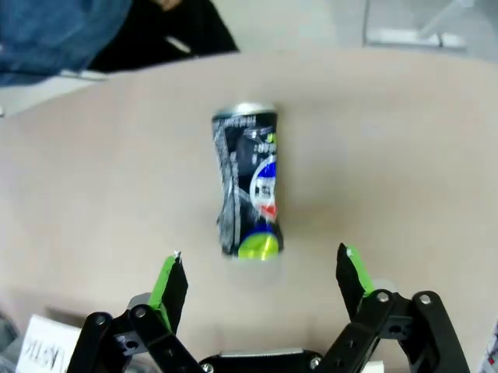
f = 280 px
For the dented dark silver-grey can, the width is 4 cm.
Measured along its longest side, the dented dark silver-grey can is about 11 cm.
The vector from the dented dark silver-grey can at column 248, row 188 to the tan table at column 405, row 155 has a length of 14 cm.
